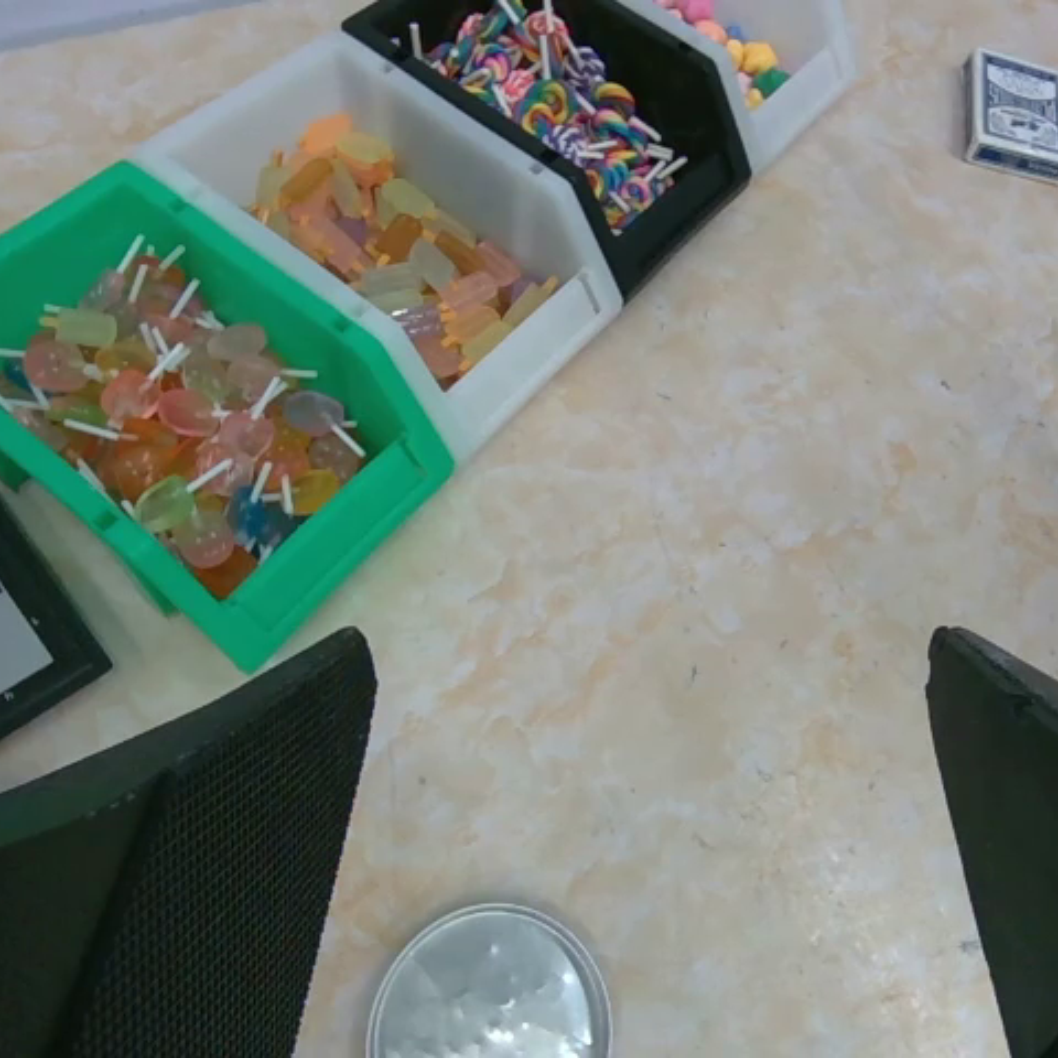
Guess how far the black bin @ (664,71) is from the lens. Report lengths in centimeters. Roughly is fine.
~50 centimeters
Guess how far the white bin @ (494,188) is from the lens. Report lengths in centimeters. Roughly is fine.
~45 centimeters
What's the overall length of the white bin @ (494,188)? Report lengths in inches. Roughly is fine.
~7 inches
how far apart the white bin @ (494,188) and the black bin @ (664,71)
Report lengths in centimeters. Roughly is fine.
~12 centimeters
